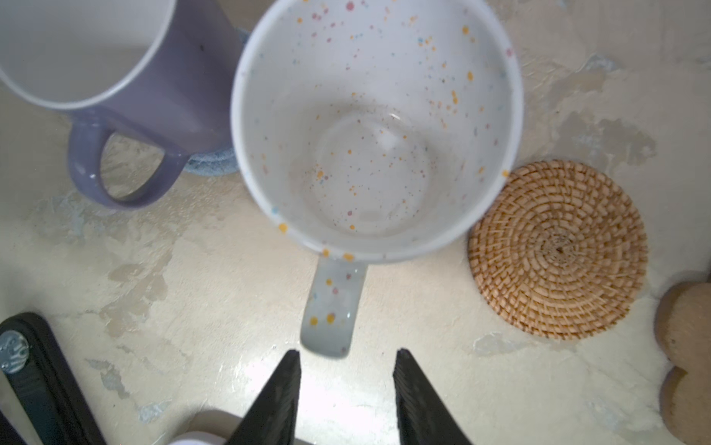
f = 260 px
### How far does the spot at pixel (131, 151) lie from the point of view of this shot? A rough figure will do.
roughly 192 millimeters

### Is the rattan coaster at (557, 249) at less than 100 millimeters from the camera? (Y/N)
N

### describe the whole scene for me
The camera looks down on a pale, patchy surface, with two dark gripper fingers at the bottom edge. A white mug with orange and pink speckles is in the upper middle, with a purple mug to its left and a round woven coaster to its right. A brown lobed piece is cut off at the right edge, a black object with a silver disc is at the lower left, and part of something pale shows at the bottom.

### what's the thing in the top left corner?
It's a purple mug with a white inside.

### Between the rattan coaster at (557, 249) and the spot at pixel (443, 358), what's the distance? A rough figure will do.
roughly 100 millimeters

### depth of the spot at pixel (420, 247)
A rough figure will do.
roughly 79 millimeters

